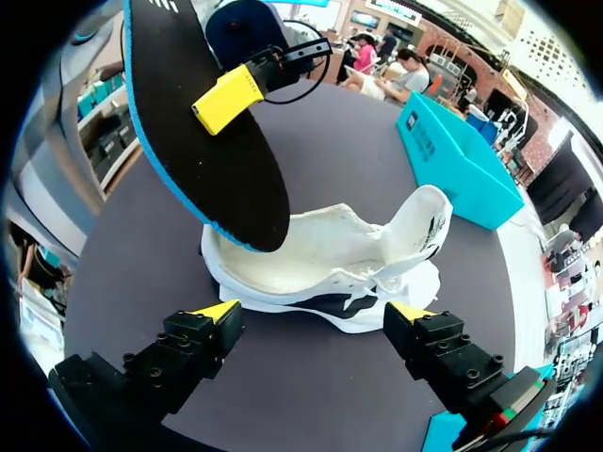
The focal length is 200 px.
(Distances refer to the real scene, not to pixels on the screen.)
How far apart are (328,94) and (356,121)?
7.76 inches

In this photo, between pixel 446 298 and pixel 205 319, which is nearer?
pixel 205 319

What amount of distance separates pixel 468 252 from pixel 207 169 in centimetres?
46.7

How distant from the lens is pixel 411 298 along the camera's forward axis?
7.35 inches

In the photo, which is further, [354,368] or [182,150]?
[354,368]

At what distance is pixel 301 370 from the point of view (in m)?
0.189

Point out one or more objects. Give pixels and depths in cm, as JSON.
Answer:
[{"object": "insole", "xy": [203, 142], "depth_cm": 7.5}]

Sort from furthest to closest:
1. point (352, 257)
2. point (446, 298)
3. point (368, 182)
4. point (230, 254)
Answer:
point (368, 182)
point (446, 298)
point (352, 257)
point (230, 254)

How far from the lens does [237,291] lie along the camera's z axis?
0.542ft

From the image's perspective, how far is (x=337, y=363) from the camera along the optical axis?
200mm

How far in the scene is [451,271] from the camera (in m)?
0.300

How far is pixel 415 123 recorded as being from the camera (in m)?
0.424

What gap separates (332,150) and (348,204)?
146 millimetres

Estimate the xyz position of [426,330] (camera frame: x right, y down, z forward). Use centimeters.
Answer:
(4.5, 4.0, 6.4)

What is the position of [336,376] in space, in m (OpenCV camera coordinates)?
(0.027, 0.173, 0.191)

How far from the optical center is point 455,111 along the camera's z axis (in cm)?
311.7

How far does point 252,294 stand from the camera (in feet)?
0.518

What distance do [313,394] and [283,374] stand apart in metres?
0.044
